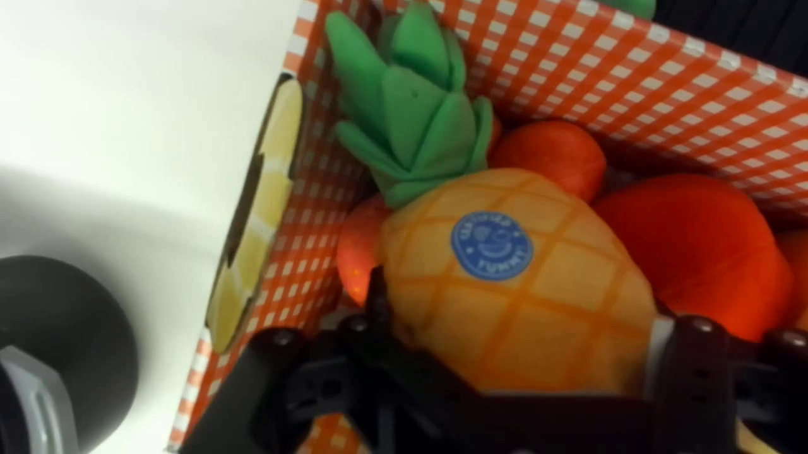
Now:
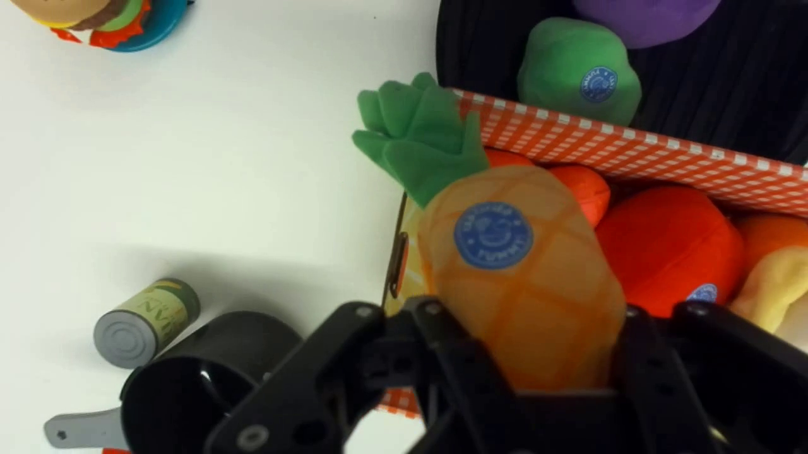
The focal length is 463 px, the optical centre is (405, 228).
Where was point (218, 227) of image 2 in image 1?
[22, 126]
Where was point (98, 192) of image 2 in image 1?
out of view
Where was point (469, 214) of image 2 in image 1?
moved
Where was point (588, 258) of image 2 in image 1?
moved
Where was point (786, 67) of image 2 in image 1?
out of view
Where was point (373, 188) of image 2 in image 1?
[259, 104]
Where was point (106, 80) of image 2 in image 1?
out of view
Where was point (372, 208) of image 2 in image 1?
[253, 134]
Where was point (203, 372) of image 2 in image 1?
out of view
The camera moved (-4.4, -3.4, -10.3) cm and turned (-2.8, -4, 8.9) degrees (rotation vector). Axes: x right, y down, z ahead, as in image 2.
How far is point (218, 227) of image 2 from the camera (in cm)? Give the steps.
Same point in image 1: (22, 126)
Lens distortion: small
Without the rotation = (22, 126) rotated by (2.8, 4, -8.9) degrees = (58, 164)
Shift in x = 58 − 218 = -160 px
Pixels from centre = 58 − 405 = -347 px
Depth = (focal length × move right − pixels from centre × move ahead) ÷ shift = (463 × (-4.4) − (-347) × (-10.3)) ÷ (-160) = (-2037.2 − 3574.1) ÷ (-160) = -5611.3 ÷ (-160) = 35.1 cm
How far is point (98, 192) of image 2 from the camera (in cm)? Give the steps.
Same point in image 1: out of view, so can't triangulate
Depth ≈ 34.7 cm
